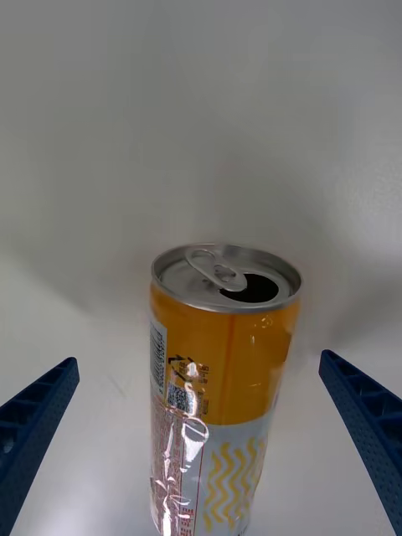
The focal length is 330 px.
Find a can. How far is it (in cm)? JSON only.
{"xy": [217, 394], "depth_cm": 10.6}
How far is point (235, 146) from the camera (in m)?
0.124
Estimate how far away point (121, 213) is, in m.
0.147
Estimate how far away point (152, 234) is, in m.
0.147
